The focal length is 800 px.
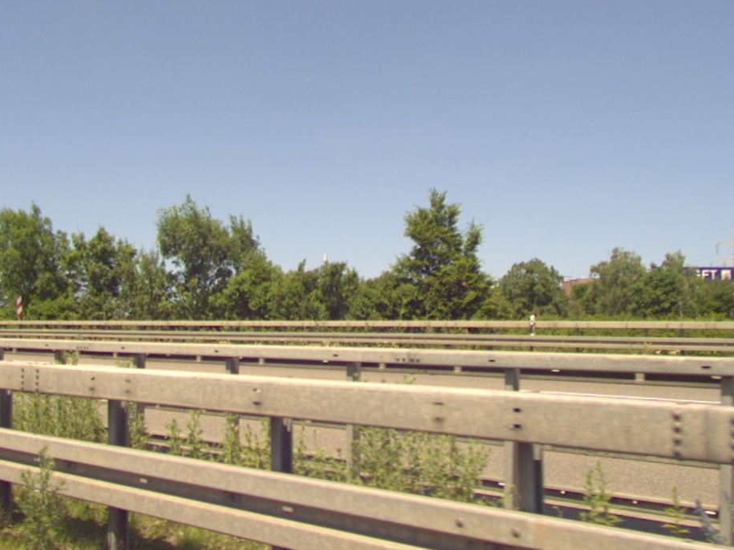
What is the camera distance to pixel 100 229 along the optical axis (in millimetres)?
40421

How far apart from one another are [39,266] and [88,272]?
4.83m

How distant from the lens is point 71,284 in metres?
44.8

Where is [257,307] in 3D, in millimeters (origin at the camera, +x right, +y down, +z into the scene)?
(-4517, 1278, 32222)

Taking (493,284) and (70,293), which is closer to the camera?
(493,284)

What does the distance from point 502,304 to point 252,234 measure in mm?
12575

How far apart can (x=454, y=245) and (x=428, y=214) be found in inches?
56.1

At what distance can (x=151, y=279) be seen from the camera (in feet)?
117

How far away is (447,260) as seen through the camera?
1121 inches

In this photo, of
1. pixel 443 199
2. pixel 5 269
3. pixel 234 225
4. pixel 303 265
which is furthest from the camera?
pixel 5 269

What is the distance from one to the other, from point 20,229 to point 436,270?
25.5 m

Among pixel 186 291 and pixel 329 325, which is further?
pixel 186 291

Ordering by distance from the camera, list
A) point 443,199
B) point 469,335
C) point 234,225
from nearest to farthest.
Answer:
1. point 469,335
2. point 443,199
3. point 234,225

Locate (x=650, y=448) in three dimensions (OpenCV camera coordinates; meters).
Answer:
(0.95, 0.57, 2.79)

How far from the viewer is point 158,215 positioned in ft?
113

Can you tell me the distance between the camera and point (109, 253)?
39.9 meters

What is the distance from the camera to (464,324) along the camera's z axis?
2724cm

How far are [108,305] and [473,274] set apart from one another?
1959cm

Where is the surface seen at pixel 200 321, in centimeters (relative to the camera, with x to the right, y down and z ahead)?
(-734, 199, 3448)

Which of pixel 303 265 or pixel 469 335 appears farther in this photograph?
pixel 303 265

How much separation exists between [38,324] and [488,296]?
21.7 meters

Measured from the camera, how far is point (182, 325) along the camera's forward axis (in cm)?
3137

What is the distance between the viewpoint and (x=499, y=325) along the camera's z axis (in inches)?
942
